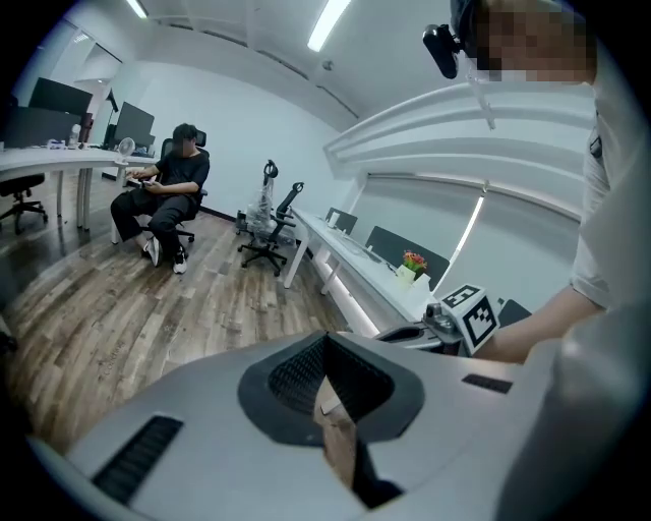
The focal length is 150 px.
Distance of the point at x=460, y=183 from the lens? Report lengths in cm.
105.6 centimetres.
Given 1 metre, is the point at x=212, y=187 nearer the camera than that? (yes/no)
No.
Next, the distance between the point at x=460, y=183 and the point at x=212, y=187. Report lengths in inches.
137.9 inches.
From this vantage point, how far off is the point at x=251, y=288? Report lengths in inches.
52.8 inches.
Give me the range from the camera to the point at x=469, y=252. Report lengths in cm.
92.7 centimetres.
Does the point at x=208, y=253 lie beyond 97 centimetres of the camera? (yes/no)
Yes.
